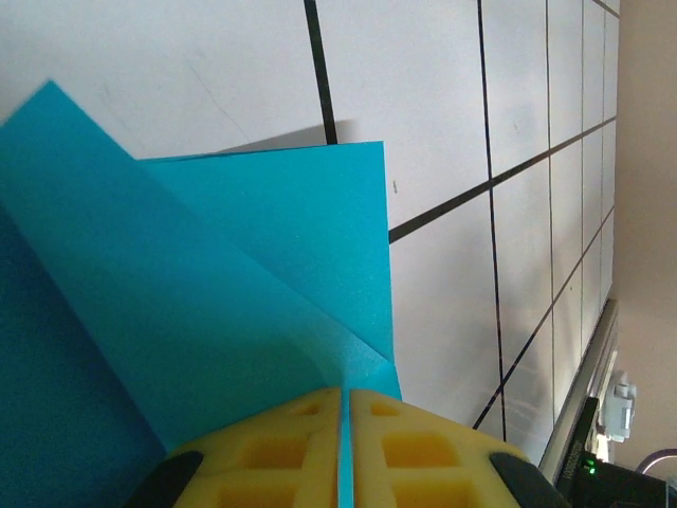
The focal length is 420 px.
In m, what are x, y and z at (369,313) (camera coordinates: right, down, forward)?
(0.009, 0.015, 0.108)

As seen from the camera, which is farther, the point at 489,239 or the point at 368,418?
the point at 489,239

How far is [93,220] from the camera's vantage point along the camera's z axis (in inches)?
2.30

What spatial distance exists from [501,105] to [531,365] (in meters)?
0.153

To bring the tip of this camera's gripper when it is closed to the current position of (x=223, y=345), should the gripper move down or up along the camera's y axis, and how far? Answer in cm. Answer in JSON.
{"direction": "up", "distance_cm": 1.8}

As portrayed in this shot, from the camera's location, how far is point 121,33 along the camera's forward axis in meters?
0.062

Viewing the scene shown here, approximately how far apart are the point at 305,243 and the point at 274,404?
33 millimetres

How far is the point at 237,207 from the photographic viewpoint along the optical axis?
3.00 inches

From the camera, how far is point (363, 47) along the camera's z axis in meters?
0.106

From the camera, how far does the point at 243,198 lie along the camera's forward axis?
7.7 centimetres

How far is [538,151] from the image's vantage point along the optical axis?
0.767 feet

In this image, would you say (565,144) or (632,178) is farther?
(632,178)

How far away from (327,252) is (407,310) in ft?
0.156

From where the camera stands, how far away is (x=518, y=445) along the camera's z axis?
238 mm

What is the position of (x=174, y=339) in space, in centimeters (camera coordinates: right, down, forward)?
(-2.6, 1.3, 6.8)

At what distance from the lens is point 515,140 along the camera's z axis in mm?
202

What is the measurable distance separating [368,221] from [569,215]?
0.260 m

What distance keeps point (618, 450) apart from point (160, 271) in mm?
803

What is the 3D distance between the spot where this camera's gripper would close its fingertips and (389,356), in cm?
2.8

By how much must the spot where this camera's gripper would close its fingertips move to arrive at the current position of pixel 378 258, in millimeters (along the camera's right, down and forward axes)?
(10, -34, 17)

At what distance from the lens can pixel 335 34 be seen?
98 millimetres

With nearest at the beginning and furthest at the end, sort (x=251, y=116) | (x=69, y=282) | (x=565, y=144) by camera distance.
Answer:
1. (x=69, y=282)
2. (x=251, y=116)
3. (x=565, y=144)

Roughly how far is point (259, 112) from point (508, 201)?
0.498 feet

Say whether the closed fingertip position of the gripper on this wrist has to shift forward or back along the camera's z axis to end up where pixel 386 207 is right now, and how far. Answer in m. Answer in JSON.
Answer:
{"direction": "forward", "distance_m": 0.018}

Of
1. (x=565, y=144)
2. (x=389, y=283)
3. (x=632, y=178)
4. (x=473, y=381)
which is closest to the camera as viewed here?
(x=389, y=283)

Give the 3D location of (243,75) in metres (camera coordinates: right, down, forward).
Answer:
(-0.018, -0.034, 0.079)

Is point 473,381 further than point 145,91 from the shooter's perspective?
Yes
